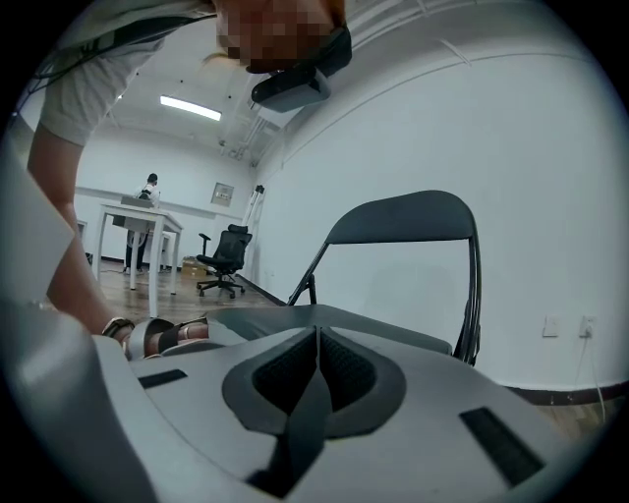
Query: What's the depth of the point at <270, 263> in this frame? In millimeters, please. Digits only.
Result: 2075
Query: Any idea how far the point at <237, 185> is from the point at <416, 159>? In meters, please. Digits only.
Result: 4.073
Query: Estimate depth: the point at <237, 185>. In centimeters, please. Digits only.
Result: 350.4
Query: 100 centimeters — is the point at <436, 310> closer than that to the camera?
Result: Yes.
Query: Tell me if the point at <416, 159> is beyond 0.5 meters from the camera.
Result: Yes.
